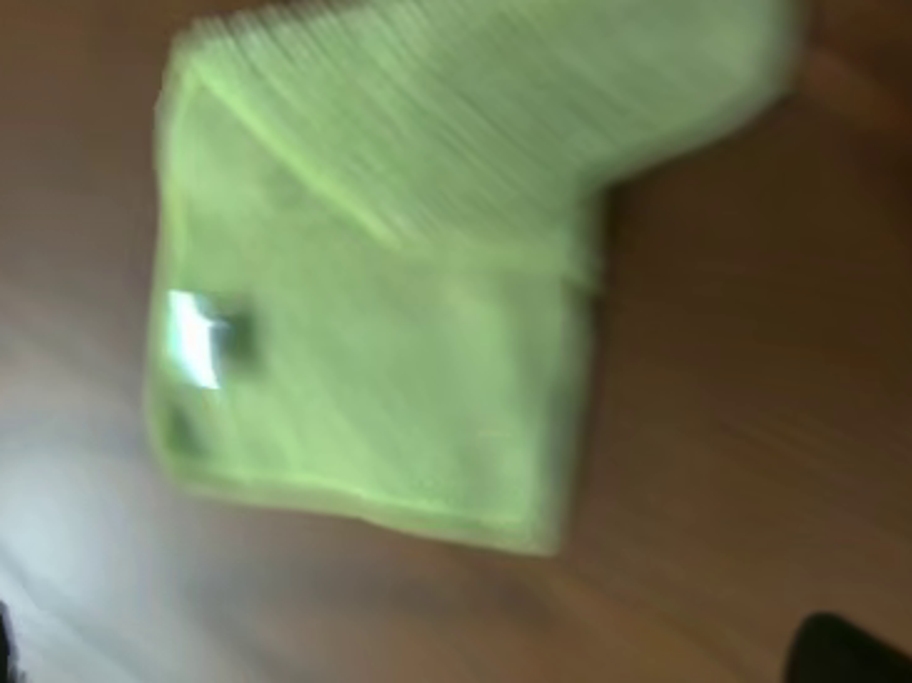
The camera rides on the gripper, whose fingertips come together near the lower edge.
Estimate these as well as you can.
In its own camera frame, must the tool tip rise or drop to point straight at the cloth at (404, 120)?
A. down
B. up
B
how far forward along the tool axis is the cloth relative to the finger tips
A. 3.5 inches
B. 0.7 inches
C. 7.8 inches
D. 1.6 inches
C
